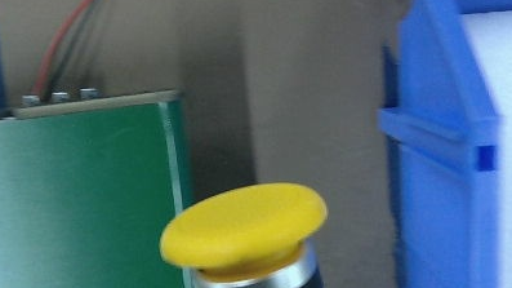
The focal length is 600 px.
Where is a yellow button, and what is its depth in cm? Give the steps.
Pixel: (246, 231)
Edges: (162, 254), (325, 213)
Span in the image = sqrt((325 - 162)^2 + (254 - 213)^2) = 168 px
Actual span ≈ 4.1 cm
Depth = focal length * actual span / span in the image = 600 * 4.1 / 168 = 14.6 cm
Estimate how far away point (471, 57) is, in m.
0.25
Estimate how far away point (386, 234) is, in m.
0.39
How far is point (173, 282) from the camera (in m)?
0.31
